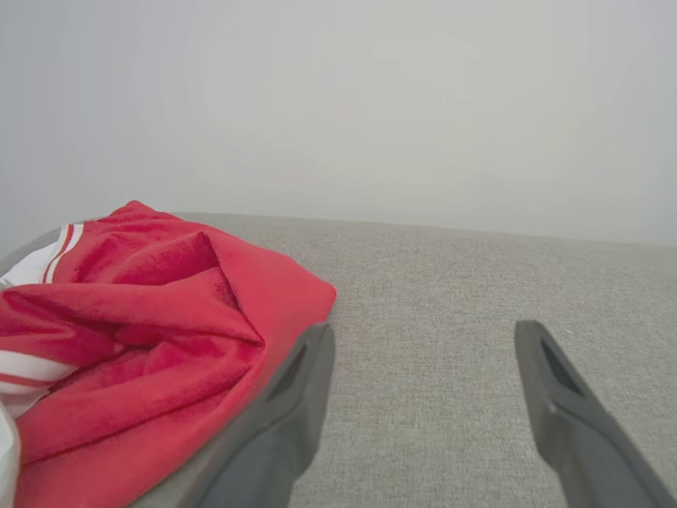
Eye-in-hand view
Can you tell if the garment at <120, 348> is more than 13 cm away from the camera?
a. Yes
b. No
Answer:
a
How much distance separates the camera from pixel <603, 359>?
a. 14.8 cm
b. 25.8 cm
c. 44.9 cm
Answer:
b
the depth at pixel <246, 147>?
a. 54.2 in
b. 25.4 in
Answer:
b
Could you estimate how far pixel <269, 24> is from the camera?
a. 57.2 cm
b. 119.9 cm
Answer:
a
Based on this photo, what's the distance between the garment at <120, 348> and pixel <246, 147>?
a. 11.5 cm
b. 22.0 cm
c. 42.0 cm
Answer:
c
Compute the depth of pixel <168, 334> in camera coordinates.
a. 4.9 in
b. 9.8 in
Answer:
b
